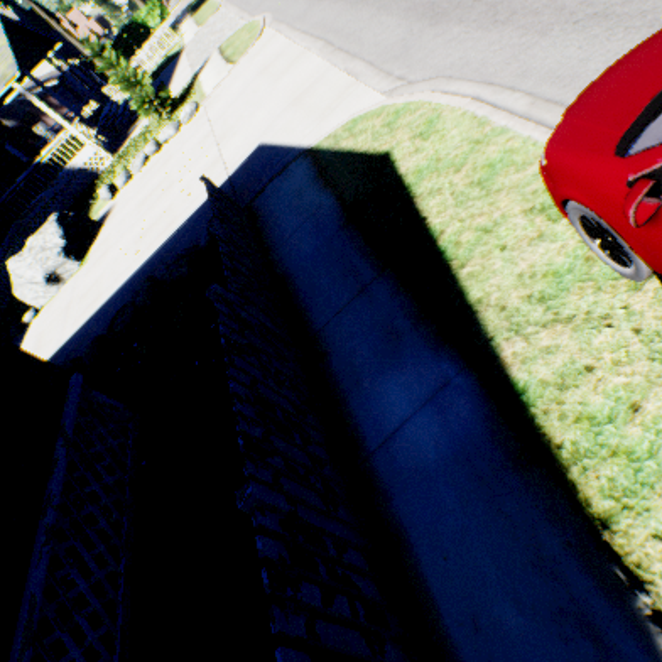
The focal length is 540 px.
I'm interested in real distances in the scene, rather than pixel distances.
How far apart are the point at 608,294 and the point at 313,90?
28.6 ft

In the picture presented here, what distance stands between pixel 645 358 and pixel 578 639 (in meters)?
1.61

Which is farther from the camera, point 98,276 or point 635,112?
point 98,276

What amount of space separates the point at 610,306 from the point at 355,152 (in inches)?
195

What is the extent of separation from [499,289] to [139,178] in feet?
51.7

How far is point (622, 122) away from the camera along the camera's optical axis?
9.69 feet

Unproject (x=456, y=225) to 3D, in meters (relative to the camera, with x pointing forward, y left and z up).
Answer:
(5.21, -1.26, 1.07)

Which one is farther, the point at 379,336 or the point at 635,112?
the point at 379,336

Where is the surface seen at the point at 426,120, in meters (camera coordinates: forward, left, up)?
(6.73, -1.25, 2.77)

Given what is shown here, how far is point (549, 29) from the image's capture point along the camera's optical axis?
6.11m

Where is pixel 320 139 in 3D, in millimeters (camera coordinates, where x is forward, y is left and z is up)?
(8810, 176, 3250)

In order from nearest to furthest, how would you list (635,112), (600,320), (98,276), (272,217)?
(635,112)
(600,320)
(272,217)
(98,276)

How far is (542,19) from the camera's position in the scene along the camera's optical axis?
6333 millimetres

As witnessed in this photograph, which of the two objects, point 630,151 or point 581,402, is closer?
point 630,151

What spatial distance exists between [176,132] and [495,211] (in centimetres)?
1512

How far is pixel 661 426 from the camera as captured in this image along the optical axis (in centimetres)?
304

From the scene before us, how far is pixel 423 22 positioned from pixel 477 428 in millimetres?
7835

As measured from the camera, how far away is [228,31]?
22.7 m

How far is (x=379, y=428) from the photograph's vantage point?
4.56 m

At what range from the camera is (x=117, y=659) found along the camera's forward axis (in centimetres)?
534

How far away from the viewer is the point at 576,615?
9.57ft

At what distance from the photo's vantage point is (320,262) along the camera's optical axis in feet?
21.8

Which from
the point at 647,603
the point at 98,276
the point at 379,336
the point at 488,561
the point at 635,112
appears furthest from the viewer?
the point at 98,276
